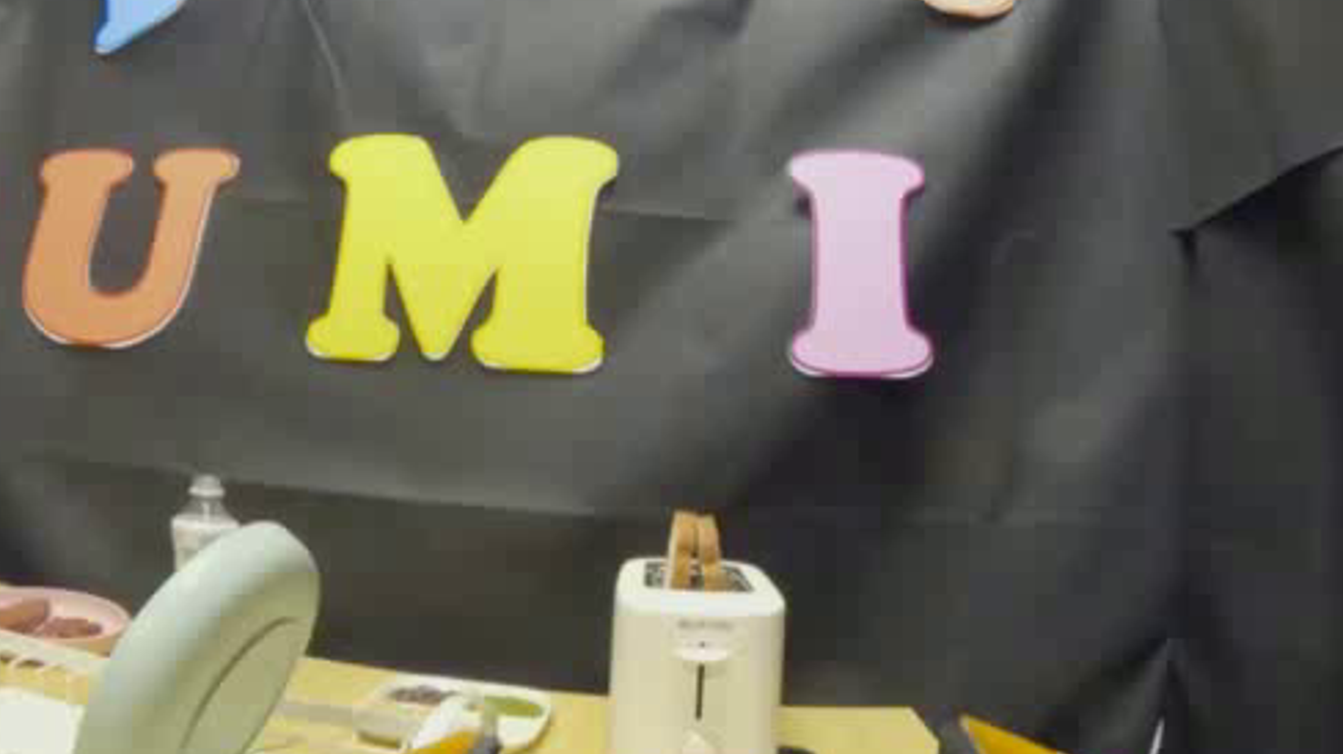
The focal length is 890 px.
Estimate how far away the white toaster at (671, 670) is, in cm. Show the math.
Real size: about 12.0 cm
Edge pixels: (613, 668), (780, 676)
Size in the image = sqrt((780 - 613)^2 + (676 - 668)^2) = 167 px
Depth = focal length * real size / size in the image = 890 * 12.0 / 167 = 64.0 cm
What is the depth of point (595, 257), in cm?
98.6
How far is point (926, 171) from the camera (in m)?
1.023
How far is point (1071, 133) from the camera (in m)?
1.038
